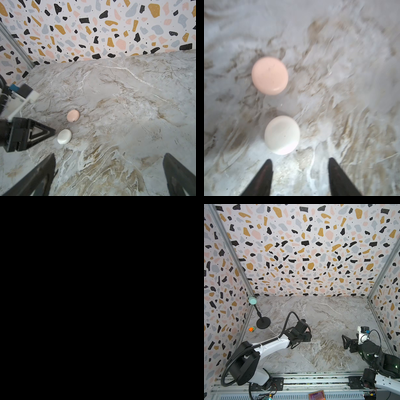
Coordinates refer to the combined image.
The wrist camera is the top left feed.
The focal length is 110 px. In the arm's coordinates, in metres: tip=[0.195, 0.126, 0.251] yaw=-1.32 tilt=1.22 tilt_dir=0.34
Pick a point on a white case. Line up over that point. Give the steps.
White case: at (64, 136)
Going straight down, the gripper lands at: (130, 188)
Error right in the picture ≈ -0.215 m
Error up in the picture ≈ 0.141 m
Picture right, in the arm's axes = (cos(yaw), sin(yaw)) = (cos(-1.32), sin(-1.32)) = (0.248, -0.969)
Picture up, in the arm's axes = (-sin(yaw), cos(yaw)) = (0.969, 0.248)
Move = error right × picture right + error up × picture up = -0.215 × (0.248, -0.969) + 0.141 × (0.969, 0.248) = (0.083, 0.243) m
New position = tip + move = (0.195, 0.126) + (0.083, 0.243) = (0.278, 0.369) m
Distance to move = √(0.083² + 0.243²) = 0.257 m
Lined up before moving (within 0.02 m)? 0.257 ≥ 0.02, so no
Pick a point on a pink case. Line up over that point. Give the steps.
Pink case: at (72, 115)
Going straight down, the gripper lands at: (130, 188)
Error right in the picture ≈ -0.195 m
Error up in the picture ≈ 0.214 m
Picture right, in the arm's axes = (cos(yaw), sin(yaw)) = (cos(-1.32), sin(-1.32)) = (0.248, -0.969)
Picture up, in the arm's axes = (-sin(yaw), cos(yaw)) = (0.969, 0.248)
Move = error right × picture right + error up × picture up = -0.195 × (0.248, -0.969) + 0.214 × (0.969, 0.248) = (0.159, 0.242) m
New position = tip + move = (0.195, 0.126) + (0.159, 0.242) = (0.354, 0.368) m
Distance to move = √(0.159² + 0.242²) = 0.290 m
Lined up before moving (within 0.02 m)? 0.290 ≥ 0.02, so no
